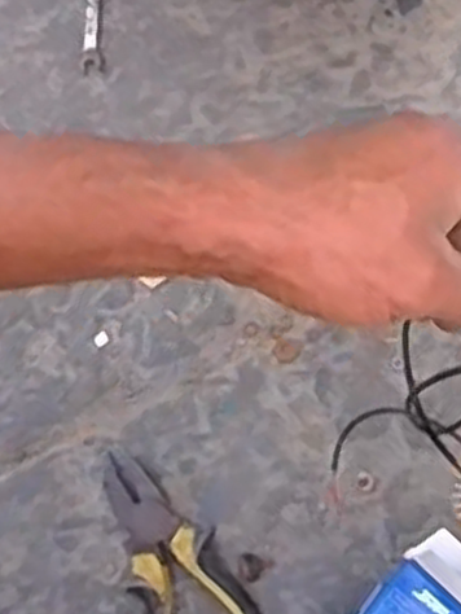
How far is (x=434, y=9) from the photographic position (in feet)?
2.240

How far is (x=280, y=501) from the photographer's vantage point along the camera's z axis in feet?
2.030

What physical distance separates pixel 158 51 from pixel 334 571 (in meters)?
0.370

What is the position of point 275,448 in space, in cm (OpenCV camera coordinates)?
(2.9, 8.7, 62.8)

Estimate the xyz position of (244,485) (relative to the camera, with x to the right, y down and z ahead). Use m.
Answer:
(0.010, 0.107, 0.624)

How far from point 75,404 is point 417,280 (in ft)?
1.217

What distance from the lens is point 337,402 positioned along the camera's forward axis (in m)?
0.627

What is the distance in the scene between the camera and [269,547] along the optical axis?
613 mm

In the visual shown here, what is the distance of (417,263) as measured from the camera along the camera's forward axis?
0.317 meters

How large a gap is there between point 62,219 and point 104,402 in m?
0.351

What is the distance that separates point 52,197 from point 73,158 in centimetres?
1.5

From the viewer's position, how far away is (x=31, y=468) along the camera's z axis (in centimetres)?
64.3

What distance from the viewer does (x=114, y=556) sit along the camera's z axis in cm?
62.5

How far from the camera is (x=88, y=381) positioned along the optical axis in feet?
2.132

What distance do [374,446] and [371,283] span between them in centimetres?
31.8

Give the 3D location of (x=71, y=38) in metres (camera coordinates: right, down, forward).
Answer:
(-0.115, -0.195, 0.709)

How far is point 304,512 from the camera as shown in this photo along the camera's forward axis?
24.22 inches
